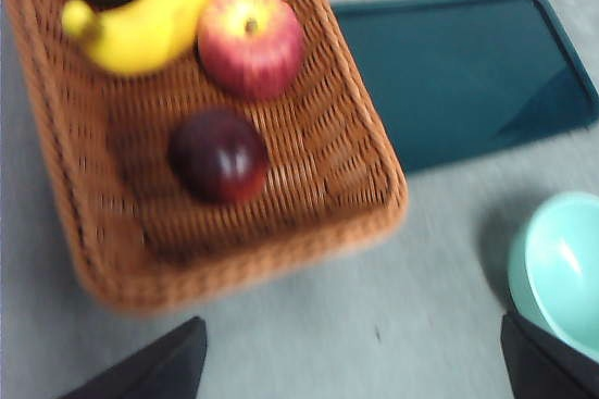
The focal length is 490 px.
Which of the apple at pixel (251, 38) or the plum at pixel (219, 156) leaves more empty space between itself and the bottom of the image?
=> the apple
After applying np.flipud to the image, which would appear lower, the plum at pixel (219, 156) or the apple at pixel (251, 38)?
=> the apple
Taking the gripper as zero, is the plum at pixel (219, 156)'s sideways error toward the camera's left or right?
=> left
